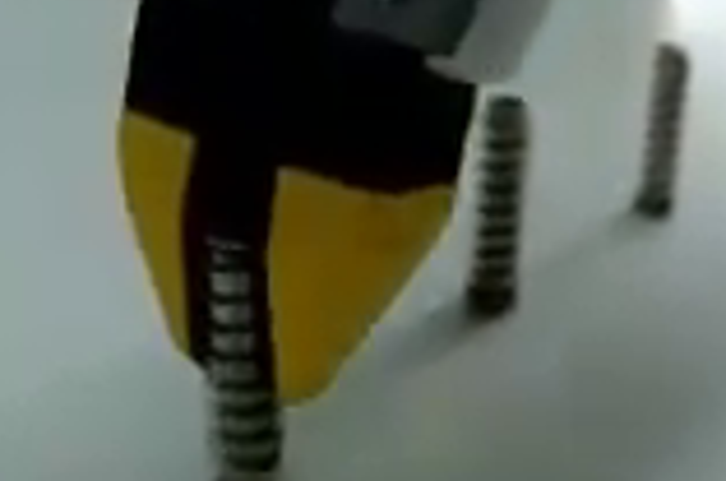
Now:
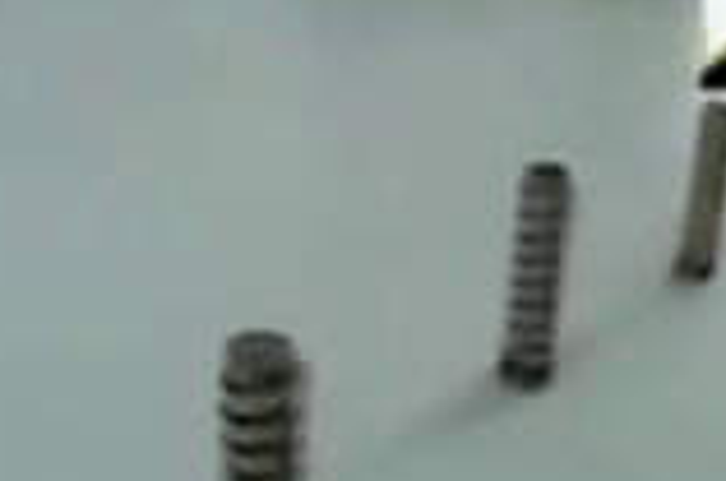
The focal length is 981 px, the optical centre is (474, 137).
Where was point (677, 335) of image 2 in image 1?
[636, 265]
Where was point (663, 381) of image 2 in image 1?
[622, 310]
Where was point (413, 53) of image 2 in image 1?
hidden
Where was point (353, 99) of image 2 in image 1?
hidden
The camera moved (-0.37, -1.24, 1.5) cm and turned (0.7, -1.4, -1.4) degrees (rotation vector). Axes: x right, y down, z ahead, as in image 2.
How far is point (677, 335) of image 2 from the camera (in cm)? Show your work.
Same point in image 1: (636, 265)
Lens distortion: small
Corrected for the turn = (636, 265) rotated by (-0.7, 1.4, 1.4) degrees = (658, 282)
Disparity in y = 282 − 335 = -53 px
Pixels from centre = 282 − 137 = 145 px
Depth = (focal length × move down − pixels from centre × move ahead) / disparity = (981 × (-1.24) − 145 × 1.5) / (-53) = (-1216.44 − 217.5) / (-53) = -1433.94 / (-53) = 27.1 cm
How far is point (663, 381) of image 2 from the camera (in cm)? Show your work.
Same point in image 1: (622, 310)
Lens distortion: too large to triangulate
Estimated depth ≈ 25.6 cm
